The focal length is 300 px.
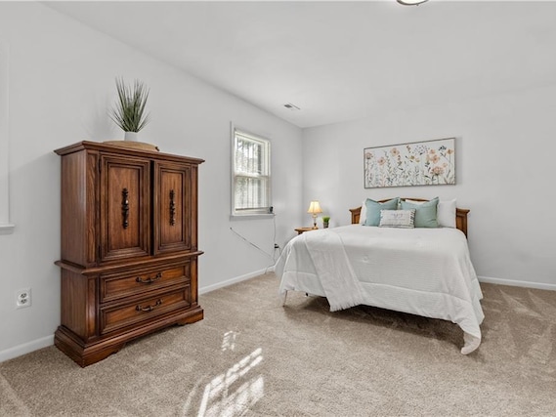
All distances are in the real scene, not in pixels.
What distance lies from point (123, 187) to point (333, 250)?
180 centimetres

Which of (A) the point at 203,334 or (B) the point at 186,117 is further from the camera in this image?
(B) the point at 186,117

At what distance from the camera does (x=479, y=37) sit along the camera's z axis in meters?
2.60

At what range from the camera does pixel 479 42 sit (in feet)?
8.78

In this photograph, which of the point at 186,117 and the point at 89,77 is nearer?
the point at 89,77

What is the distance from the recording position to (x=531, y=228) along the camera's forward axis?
3.80 m

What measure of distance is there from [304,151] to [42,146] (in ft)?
13.4

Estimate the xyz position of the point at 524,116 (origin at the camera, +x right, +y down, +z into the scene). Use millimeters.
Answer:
(3063, -1143, 3815)

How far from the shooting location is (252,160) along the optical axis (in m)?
4.38

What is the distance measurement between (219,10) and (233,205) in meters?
2.15

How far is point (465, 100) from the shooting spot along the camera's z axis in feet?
13.7

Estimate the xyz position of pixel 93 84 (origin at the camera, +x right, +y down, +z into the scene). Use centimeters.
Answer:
(-149, -100, 245)

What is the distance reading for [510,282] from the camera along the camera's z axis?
3896mm

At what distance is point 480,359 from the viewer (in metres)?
1.98

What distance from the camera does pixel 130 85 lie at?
2731 millimetres

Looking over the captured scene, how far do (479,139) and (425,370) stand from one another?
344 cm

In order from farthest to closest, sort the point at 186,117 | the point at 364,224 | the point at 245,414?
the point at 364,224, the point at 186,117, the point at 245,414

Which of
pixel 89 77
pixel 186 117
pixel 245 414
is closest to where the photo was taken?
pixel 245 414

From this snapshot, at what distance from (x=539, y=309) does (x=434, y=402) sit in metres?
2.23

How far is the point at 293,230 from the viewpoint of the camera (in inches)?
208

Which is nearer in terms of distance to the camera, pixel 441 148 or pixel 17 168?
pixel 17 168

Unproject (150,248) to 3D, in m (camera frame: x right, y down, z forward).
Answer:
(-0.98, 0.31, 2.33)

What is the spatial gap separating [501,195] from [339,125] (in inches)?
100
